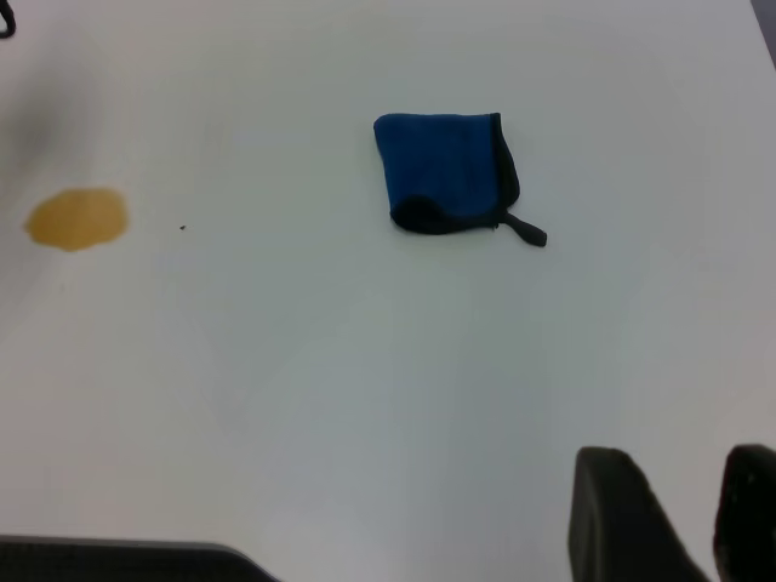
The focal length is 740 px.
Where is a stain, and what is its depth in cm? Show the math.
Pixel: (76, 218)
Edges: (25, 222), (127, 217)
Size in pixels = sqrt((127 - 25)^2 + (222 - 217)^2) = 102 px
True size ≈ 8.0 cm
Distance from the camera = focal length * true size / size in pixels = 740 * 8.0 / 102 = 58.0 cm
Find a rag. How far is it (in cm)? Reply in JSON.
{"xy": [443, 163], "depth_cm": 60.9}
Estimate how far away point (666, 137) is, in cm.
64.6
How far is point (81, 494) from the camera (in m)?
0.481
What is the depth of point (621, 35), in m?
0.716
